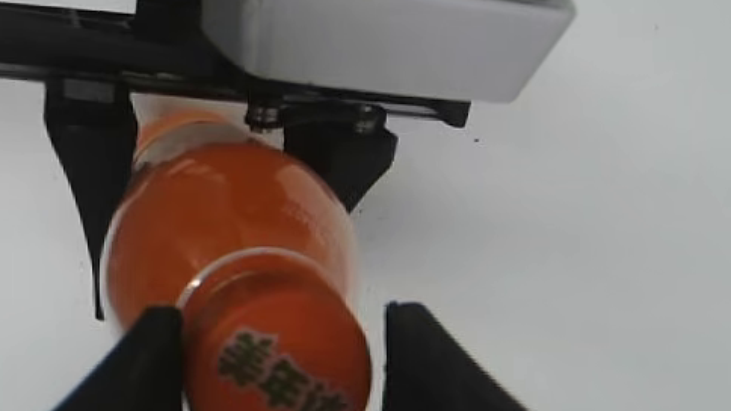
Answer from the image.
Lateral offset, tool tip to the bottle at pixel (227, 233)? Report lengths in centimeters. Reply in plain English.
The side offset from the fingertips to the bottle at pixel (227, 233) works out to 1 centimeter to the left.
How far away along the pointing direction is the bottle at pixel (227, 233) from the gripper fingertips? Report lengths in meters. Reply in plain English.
The bottle at pixel (227, 233) lies ahead of the gripper tips, along the gripper axis, by 0.03 meters.
